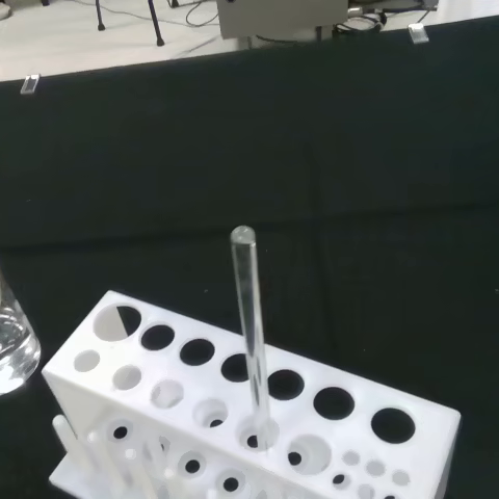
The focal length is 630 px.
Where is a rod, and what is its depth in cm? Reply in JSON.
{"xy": [243, 238], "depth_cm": 20.8}
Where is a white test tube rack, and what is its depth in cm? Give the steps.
Position in the image: (156, 425)
Endpoints: (55, 395), (412, 395)
Apparent span = 412 − 55 = 357 px
Real span ≈ 21.4 cm
Depth = focal length × real span ÷ apparent span = 630 × 21.4 ÷ 357 = 37.8 cm
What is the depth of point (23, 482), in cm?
43.2
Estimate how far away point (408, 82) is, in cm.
72.7
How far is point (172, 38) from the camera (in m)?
2.61
